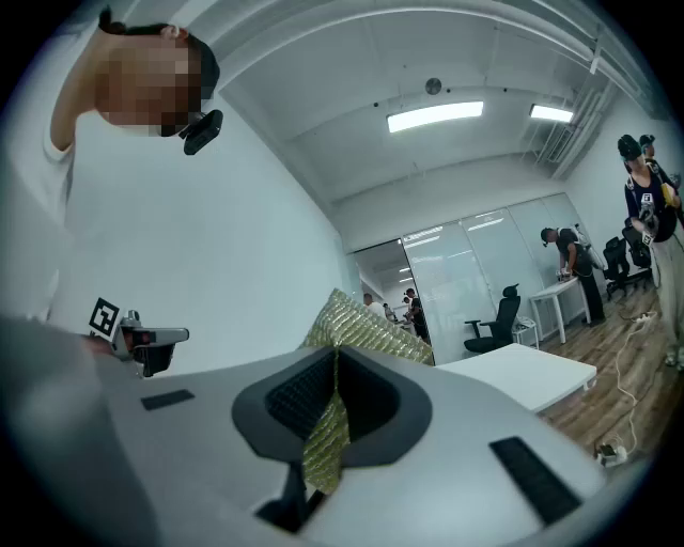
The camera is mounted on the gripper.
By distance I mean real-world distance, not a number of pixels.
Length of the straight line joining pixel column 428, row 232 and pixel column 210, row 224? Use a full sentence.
A string stretched from pixel column 428, row 232 to pixel column 210, row 224 would measure 9.6 ft.

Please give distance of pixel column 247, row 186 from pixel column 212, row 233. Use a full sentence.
The distance separating pixel column 247, row 186 and pixel column 212, row 233 is roughly 1.4 ft.

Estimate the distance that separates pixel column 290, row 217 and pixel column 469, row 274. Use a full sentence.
Going straight from pixel column 290, row 217 to pixel column 469, row 274 covers 8.8 ft.

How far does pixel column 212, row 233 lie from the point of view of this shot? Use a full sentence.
The distance between the lens and pixel column 212, row 233 is 1.8 ft.

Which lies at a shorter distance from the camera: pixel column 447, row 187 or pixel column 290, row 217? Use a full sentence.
Weighing pixel column 447, row 187 against pixel column 290, row 217 for camera distance, the nearer is pixel column 290, row 217.

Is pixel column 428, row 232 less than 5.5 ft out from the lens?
No

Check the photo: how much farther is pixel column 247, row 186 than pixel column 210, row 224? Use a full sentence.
From the camera, pixel column 247, row 186 is more distant than pixel column 210, row 224 by 0.9 ft.

